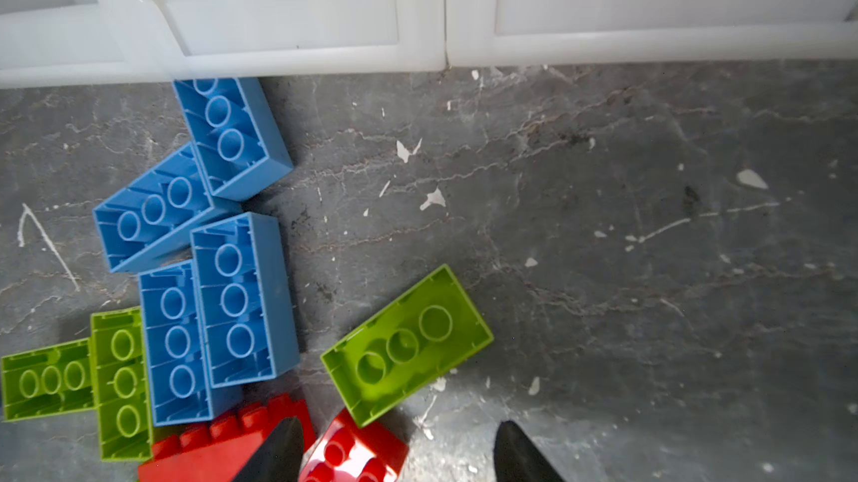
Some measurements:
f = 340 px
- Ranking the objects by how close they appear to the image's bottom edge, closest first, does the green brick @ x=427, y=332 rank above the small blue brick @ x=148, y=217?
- Yes.
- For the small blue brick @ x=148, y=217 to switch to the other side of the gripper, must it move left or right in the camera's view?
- Right.
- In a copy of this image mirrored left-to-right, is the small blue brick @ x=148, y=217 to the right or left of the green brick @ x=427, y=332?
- Right.
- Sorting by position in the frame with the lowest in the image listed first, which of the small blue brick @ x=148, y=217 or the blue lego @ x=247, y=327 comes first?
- The blue lego.
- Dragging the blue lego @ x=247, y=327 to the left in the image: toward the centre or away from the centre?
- Away from the centre.
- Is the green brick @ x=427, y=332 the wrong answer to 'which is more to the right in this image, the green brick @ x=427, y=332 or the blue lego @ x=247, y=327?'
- No.
